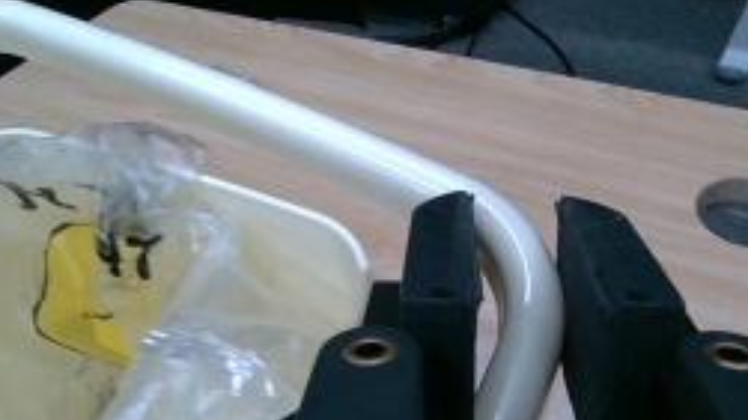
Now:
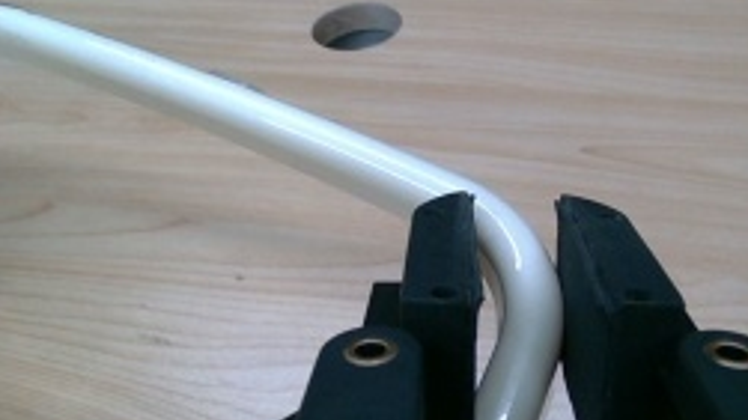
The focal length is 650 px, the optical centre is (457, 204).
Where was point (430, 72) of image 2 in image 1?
out of view
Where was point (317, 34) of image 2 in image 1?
[698, 209]
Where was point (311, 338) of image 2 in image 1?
out of view
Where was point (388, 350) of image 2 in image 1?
on the gripper
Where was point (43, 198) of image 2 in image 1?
hidden
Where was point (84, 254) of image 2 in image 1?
out of view
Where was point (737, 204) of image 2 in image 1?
out of view
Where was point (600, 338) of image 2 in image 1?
on the gripper
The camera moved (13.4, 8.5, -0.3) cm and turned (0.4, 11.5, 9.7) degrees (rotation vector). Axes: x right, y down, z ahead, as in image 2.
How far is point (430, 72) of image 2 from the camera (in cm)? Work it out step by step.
Same point in image 1: out of view, so can't triangulate
Depth by eye ≈ 32.2 cm
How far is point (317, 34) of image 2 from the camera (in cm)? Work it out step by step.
Same point in image 1: (698, 209)
Lens distortion: small
Corrected for the turn = (698, 209) rotated by (-0.4, -11.5, -9.7) degrees = (557, 185)
Shift in x = 557 − 317 = 240 px
Pixels from centre = 557 − 457 = 100 px
Depth = (focal length × move right − pixels from centre × move ahead) / shift = (650 × 13.4 − 100 × (-0.3)) / 240 = (8710 − (-30)) / 240 = 8740 / 240 = 36.4 cm
